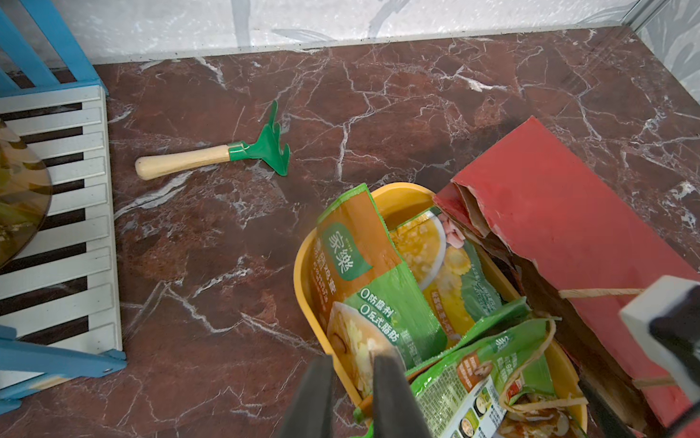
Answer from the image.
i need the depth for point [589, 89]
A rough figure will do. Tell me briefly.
The distance between the lens and point [589, 89] is 526 mm.
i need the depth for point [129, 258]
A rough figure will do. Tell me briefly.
The distance between the lens and point [129, 258] is 308 mm.
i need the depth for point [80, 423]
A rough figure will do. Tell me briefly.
The distance between the lens and point [80, 423] is 259 mm.
